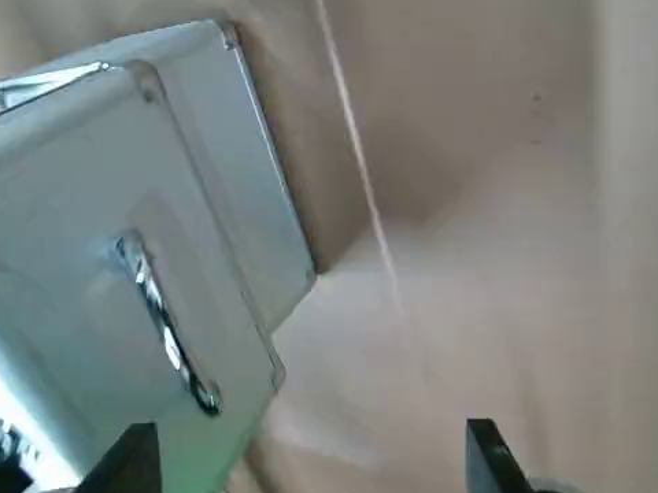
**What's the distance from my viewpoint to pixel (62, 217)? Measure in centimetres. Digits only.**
25.2

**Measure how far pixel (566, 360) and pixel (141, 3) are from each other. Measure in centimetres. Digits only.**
44.8

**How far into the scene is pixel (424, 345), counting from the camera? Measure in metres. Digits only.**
0.495

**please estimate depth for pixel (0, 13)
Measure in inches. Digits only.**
21.2

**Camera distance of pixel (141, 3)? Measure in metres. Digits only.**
0.431

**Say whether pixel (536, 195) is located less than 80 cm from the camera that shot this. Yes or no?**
Yes.

